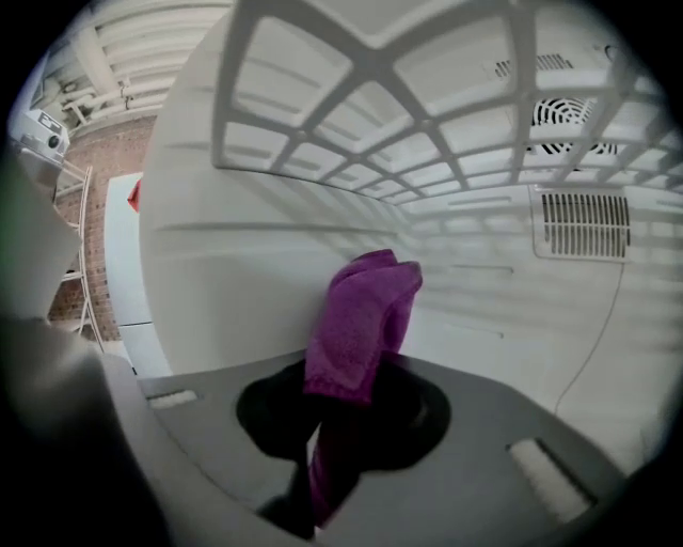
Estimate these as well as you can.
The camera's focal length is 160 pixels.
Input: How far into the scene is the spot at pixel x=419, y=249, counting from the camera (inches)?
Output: About 6.5 inches
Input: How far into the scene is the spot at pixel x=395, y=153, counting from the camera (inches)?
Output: About 5.6 inches
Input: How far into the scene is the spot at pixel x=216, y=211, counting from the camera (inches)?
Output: About 2.4 inches
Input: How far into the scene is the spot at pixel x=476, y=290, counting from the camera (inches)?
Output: About 5.0 inches
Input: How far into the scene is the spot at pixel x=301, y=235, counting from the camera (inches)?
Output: About 3.7 inches
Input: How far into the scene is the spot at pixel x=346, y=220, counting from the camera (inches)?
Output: About 4.6 inches
